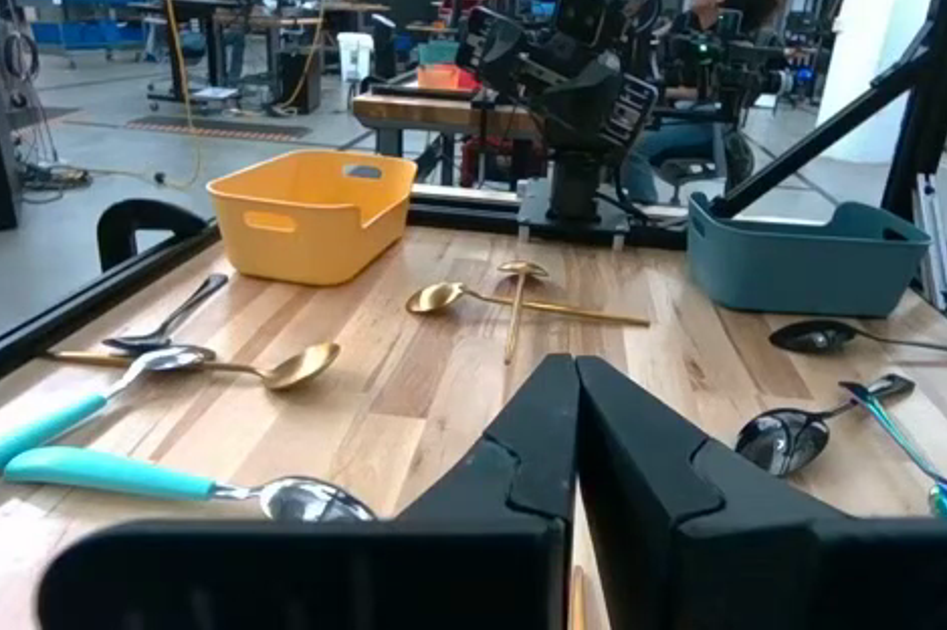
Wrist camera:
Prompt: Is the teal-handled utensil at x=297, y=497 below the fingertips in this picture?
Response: Yes

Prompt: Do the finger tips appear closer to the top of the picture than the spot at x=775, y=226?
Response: No

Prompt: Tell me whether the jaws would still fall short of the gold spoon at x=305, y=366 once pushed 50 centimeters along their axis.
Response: No

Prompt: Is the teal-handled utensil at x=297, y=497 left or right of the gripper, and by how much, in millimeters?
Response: 123 millimeters to the left

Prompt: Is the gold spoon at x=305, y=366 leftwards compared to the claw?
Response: Yes

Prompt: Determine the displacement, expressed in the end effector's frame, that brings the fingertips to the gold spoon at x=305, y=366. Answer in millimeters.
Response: 152 millimeters to the left, 151 millimeters down, 288 millimeters forward

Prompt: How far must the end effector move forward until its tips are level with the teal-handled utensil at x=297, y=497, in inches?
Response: 6.9 inches

